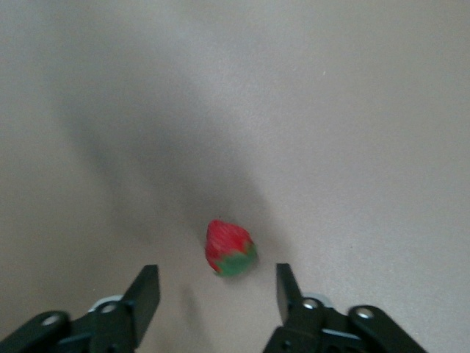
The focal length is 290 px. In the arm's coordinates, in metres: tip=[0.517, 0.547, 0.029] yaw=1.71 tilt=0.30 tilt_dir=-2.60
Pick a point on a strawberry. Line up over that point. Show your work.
Strawberry: at (230, 249)
Spot straight below the gripper: (221, 277)
Gap right in the image ~ 0.008 m
Gap up in the image ~ 0.018 m
Image right, in the arm's axes = (cos(yaw), sin(yaw)) = (cos(1.71), sin(1.71)) = (-0.139, 0.990)
Image up, in the arm's axes = (-sin(yaw), cos(yaw)) = (-0.990, -0.139)
Move = gap right * image right + gap up * image up = 0.008 * (-0.139, 0.990) + 0.018 * (-0.990, -0.139) = (-0.019, 0.005) m
New position = tip + move = (0.517, 0.547) + (-0.019, 0.005) = (0.498, 0.552) m
Length of the move = sqrt((-0.019)**2 + 0.005**2) = 0.01965 m
Lined up before moving (within 0.02 m)? 0.01965 < 0.02, so yes
